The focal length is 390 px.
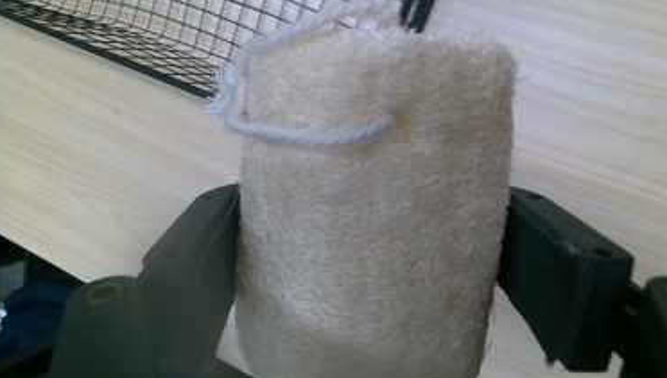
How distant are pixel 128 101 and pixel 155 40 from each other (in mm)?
50

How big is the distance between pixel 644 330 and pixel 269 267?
6.5 cm

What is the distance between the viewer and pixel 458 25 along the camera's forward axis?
21.6 centimetres

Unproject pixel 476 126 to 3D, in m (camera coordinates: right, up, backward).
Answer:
(0.025, 0.011, -0.068)

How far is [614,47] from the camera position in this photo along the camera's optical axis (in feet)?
0.65

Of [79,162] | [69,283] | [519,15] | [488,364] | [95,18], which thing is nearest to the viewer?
[519,15]

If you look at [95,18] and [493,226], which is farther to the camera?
[95,18]

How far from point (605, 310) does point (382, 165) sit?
4.6 cm

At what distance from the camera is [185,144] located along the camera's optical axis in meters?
0.28

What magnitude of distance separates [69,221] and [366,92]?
13.59 inches

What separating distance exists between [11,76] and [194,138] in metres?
0.18

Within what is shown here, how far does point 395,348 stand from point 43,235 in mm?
366

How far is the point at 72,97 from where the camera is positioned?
298 mm

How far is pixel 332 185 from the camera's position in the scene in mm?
68

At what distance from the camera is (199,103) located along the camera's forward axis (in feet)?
0.88

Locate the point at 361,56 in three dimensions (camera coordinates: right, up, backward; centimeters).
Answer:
(0.4, 2.1, -6.2)

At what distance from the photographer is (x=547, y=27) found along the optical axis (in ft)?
0.67

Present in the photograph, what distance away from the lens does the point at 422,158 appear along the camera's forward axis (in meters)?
0.07

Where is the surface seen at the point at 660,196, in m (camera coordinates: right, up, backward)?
(0.171, -0.004, -0.204)

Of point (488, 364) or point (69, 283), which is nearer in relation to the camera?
point (488, 364)

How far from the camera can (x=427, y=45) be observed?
0.204 ft

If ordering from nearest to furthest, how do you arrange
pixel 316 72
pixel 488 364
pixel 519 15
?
pixel 316 72 → pixel 519 15 → pixel 488 364
